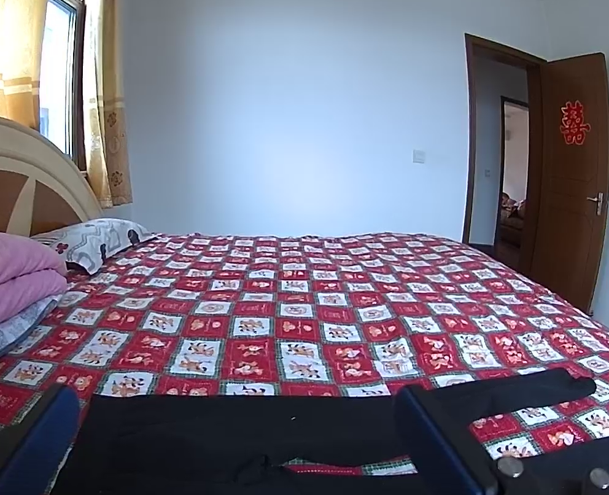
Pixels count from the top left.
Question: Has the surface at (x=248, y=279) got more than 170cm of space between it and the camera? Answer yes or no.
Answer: no

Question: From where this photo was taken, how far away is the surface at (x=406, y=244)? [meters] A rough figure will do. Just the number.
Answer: 1.68

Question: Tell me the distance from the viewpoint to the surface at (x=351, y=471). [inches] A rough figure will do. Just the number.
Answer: 15

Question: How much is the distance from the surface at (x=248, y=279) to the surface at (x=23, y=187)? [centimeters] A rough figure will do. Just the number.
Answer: 91

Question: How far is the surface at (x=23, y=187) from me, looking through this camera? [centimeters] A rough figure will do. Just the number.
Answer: 108

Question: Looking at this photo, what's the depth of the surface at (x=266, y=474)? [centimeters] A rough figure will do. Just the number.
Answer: 36

